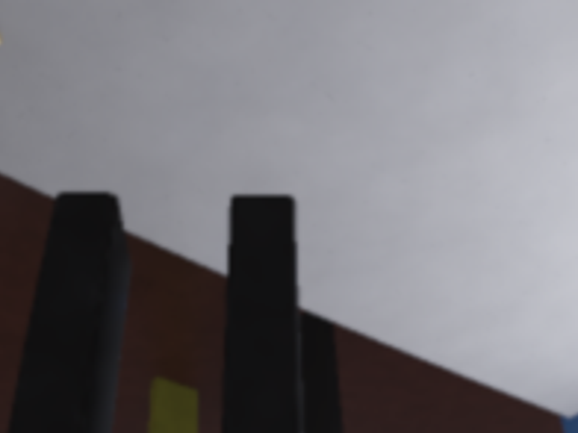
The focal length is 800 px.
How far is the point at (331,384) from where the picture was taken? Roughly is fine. 183cm.
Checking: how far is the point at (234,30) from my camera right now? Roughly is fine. 48cm, roughly.
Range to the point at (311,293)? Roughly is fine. The camera is 70cm from the point at (311,293).
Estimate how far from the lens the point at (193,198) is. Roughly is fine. Depth: 60cm.
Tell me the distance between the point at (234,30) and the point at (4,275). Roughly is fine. It's about 152cm.
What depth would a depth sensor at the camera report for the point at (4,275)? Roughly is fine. I'd estimate 183cm.
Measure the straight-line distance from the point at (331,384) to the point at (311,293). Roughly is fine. I'd say 118cm.
